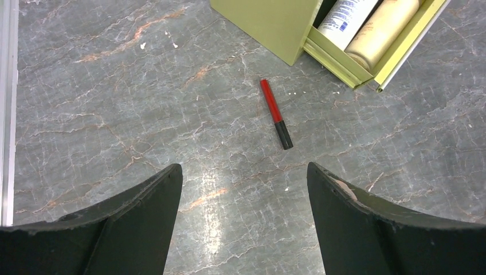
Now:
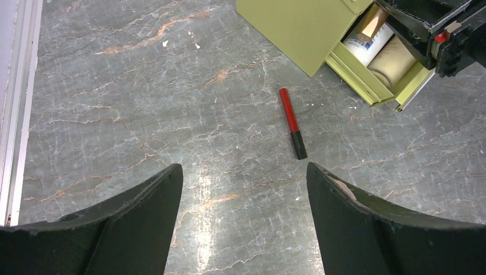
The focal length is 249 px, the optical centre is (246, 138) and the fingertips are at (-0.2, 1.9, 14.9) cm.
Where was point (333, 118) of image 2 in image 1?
[316, 105]
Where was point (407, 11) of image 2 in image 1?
out of view
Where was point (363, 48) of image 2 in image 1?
[338, 32]
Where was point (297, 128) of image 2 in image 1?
[280, 118]
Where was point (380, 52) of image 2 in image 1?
[357, 34]
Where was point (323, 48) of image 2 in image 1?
[297, 35]
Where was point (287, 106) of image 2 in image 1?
[269, 97]
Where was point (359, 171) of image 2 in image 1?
[347, 155]
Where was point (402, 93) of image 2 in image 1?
[380, 73]
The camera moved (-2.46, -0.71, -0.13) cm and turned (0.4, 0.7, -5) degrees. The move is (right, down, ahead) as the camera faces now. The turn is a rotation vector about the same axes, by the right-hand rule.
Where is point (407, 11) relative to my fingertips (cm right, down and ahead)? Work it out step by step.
Same point in image 1: out of view, so can't triangulate
Depth by eye ≈ 22.9 cm
Right of the camera ≈ 15.0 cm
Down from the camera ≈ -11.9 cm
Offset = (right, down, depth) - fingertips = (15.0, -11.9, 22.9) - (-0.2, 1.9, 14.9) = (15.2, -13.8, 8.0) cm
Would the fingertips close on that exact spot? no
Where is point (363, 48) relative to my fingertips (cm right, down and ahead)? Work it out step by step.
Same point in image 1: (338, 32)
Lens distortion: small
With the camera's turn undone = (338, 32) rotated by (-0.4, -0.7, 5) degrees = (343, 43)
Disparity in x = 343 - 363 = -20 px
Pixels from centre = 343 - 246 = 97 px
Depth = (focal length · move right - pixels from centre · move ahead) / disparity = (249 · (-2.46) - 97 · (-0.13)) / (-20) = (-612.54 - (-12.61)) / (-20) = -599.93 / (-20) = 30.0 cm
Right of the camera = (x - centre x) · depth / focal length = (363 - 246) · 30.0 / 249 = 14.1 cm
Down from the camera = (y - centre y) · depth / focal length = (48 - 138) · 30.0 / 249 = -10.8 cm
Offset = (right, down, depth) - fingertips = (14.1, -10.8, 30.0) - (-0.2, 1.9, 14.9) = (14.3, -12.7, 15.1) cm
Would the fingertips close on that exact spot? no
